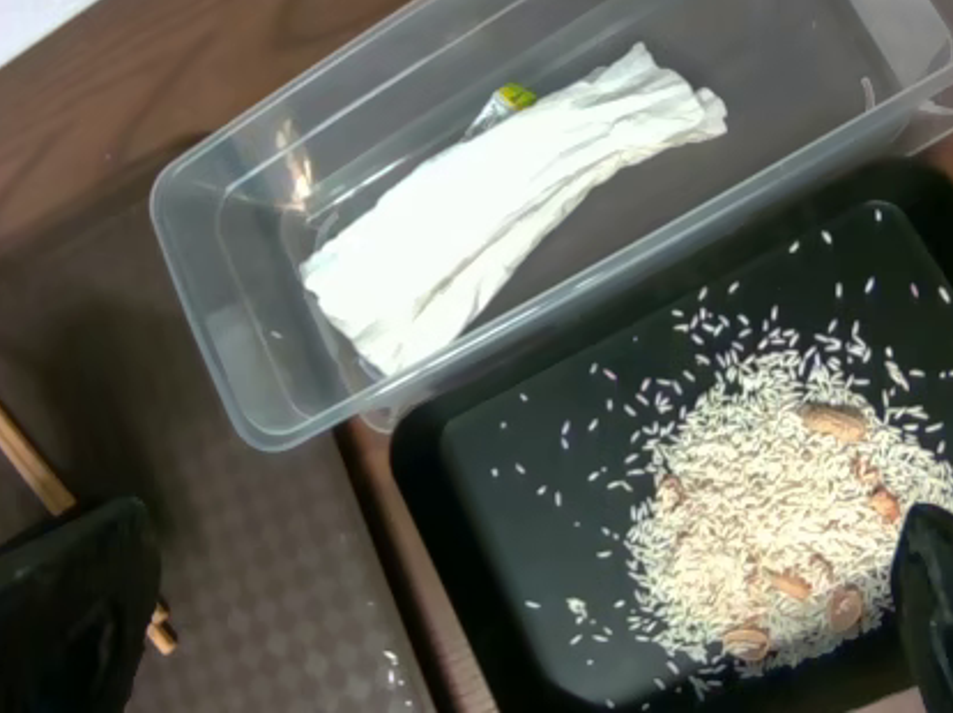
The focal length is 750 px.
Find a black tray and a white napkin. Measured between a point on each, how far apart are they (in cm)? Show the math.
Black tray: pixel (514, 543), depth: about 36.5 cm
White napkin: pixel (408, 274), depth: about 35.0 cm
Offset across the image: about 14.0 cm
Depth offset = 36.5 - 35.0 = 1.5 cm
Straight-line distance = sqrt(offset across the image^2 + depth offset^2) = sqrt(14.0^2 + 1.5^2) = 14.1 cm
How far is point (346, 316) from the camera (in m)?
0.354
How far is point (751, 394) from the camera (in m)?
0.342
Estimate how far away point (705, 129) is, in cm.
34.3
